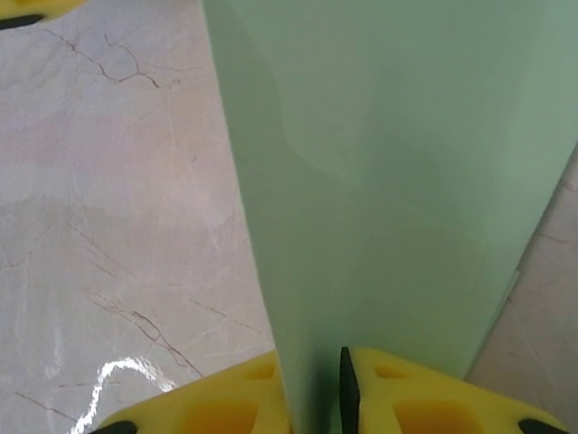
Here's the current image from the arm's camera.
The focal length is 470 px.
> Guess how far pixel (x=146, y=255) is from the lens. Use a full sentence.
The z-distance from the camera to pixel (x=146, y=255) is 13.8 centimetres.
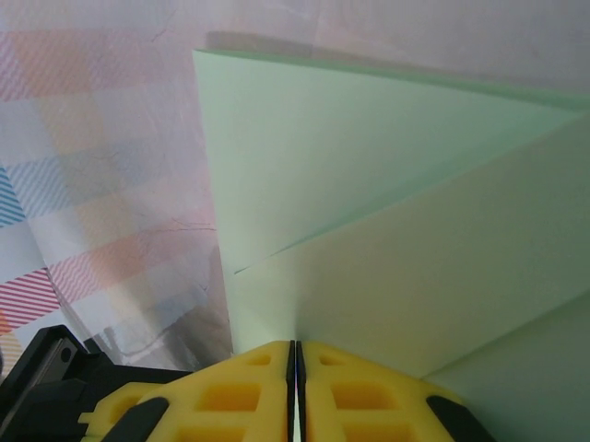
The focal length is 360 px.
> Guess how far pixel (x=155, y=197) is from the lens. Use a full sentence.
The z-distance from the camera to pixel (x=155, y=197) is 13.1 centimetres.
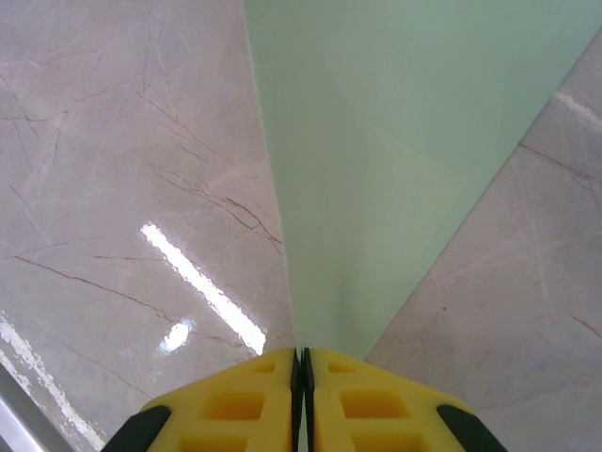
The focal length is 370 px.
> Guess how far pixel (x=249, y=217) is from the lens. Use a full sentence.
The z-distance from the camera to pixel (x=249, y=217) is 11.0 centimetres.
